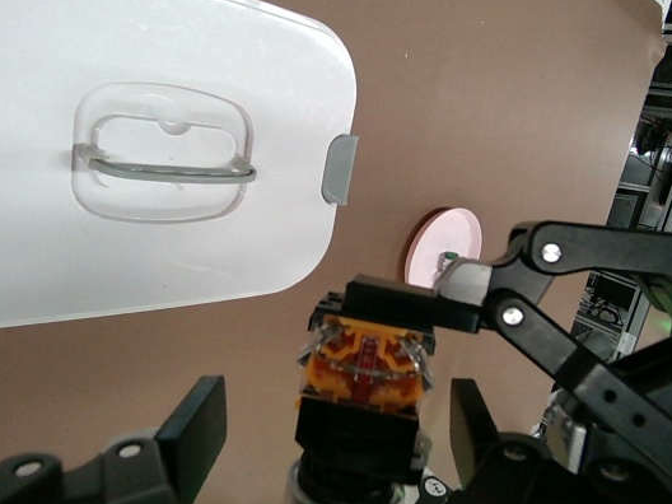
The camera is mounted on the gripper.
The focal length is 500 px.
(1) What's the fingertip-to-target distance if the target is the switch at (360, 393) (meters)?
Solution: roughly 0.050 meters
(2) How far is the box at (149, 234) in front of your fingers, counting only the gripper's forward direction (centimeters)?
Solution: Around 19.2 centimeters forward.
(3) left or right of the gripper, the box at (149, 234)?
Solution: Hmm, left.
